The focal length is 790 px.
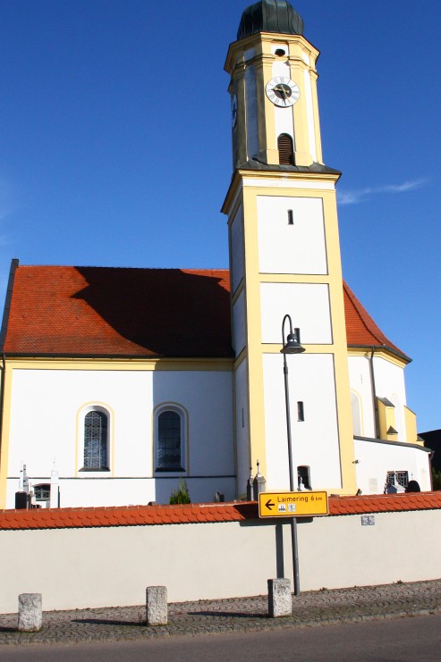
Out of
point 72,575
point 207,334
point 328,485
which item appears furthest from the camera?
point 207,334

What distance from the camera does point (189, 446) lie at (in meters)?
26.1

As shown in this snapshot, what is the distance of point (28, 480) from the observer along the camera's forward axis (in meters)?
24.9

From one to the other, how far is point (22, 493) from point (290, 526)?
34.7 ft

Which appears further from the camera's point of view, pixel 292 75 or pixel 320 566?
pixel 292 75

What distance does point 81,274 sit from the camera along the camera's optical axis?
30896 mm

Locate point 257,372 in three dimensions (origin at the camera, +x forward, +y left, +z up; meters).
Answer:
(23.37, -1.08, -1.20)

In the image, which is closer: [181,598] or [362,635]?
[362,635]

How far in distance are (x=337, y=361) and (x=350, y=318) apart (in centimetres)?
650

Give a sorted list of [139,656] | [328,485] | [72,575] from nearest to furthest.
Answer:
[139,656] → [72,575] → [328,485]

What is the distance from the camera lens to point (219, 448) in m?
26.2

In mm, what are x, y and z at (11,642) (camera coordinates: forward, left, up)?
(11364, 2975, -4433)

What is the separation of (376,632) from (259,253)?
14.9m

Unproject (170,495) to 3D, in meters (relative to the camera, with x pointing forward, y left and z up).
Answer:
(25.52, 1.60, -5.26)

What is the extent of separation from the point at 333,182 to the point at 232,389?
7.64m

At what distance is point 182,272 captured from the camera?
3203 centimetres

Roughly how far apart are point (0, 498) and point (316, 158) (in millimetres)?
14734

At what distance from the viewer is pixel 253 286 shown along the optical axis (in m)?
24.1

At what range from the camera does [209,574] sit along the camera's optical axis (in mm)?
14764

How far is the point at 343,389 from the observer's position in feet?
77.5

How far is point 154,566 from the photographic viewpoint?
14537 mm

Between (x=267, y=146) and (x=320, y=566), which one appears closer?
(x=320, y=566)

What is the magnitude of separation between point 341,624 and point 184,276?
21069 mm
